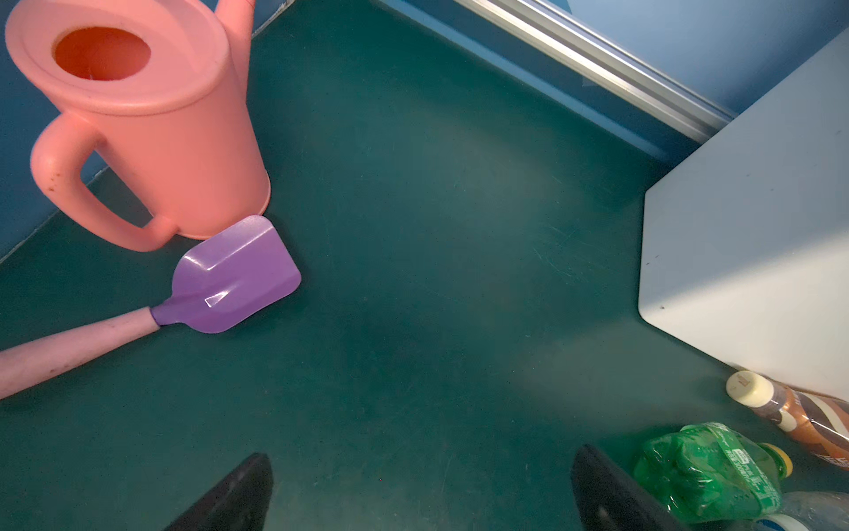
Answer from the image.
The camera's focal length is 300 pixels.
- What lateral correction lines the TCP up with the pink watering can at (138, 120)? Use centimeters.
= 13.6 left
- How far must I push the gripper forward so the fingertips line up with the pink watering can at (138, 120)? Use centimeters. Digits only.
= 10.5
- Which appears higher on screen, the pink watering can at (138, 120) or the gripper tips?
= the pink watering can at (138, 120)
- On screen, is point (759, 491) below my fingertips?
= yes
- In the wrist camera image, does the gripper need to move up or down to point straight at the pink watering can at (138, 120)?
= up
